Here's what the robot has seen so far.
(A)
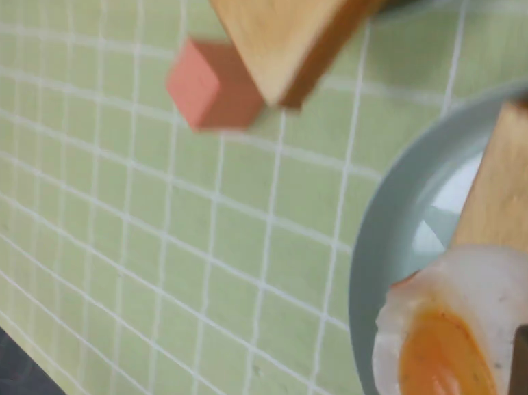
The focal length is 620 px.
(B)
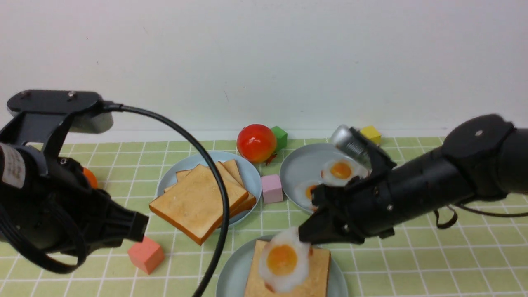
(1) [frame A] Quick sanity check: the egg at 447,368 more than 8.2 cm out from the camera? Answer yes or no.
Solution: yes
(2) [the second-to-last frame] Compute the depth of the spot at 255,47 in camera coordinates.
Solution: 26.8 cm
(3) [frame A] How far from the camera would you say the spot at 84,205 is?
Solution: 51.5 cm
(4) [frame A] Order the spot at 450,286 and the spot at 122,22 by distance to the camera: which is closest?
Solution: the spot at 450,286
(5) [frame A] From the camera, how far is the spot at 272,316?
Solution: 34.7 cm
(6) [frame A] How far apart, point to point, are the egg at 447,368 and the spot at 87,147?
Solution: 42.6 cm
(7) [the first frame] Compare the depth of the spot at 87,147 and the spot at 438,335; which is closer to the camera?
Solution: the spot at 438,335
